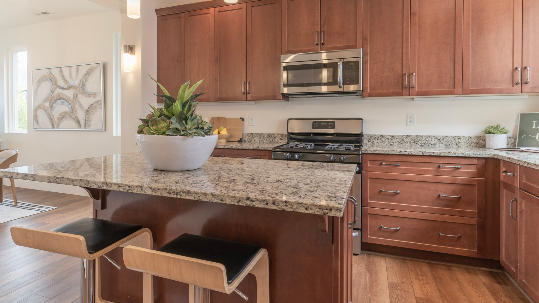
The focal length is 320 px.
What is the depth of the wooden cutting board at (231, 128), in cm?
372.7
